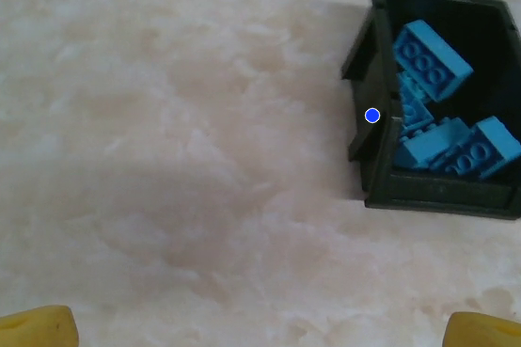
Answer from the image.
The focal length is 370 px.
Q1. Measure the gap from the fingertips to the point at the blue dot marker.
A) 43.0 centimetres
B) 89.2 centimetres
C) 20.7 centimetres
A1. C

